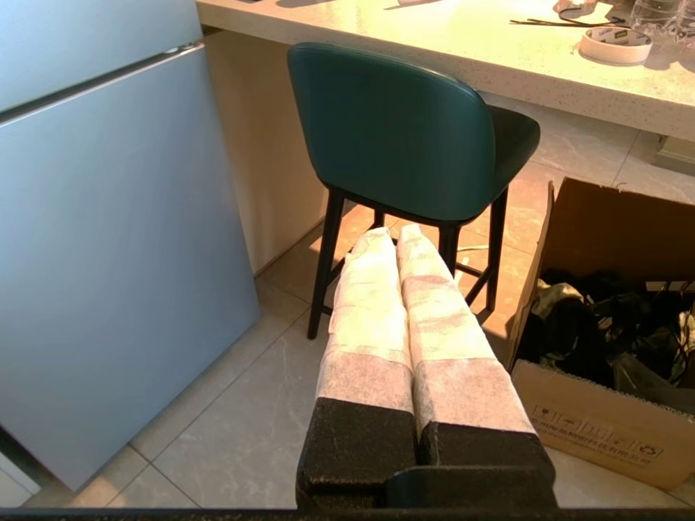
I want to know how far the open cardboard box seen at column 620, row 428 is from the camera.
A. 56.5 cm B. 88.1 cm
B
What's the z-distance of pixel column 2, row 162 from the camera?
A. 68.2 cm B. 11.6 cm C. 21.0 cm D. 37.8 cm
A
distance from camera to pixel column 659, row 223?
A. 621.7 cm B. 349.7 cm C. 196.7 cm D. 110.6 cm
D
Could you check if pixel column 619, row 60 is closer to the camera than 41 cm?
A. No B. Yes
A
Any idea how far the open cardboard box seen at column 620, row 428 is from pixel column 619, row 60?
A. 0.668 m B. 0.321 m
A
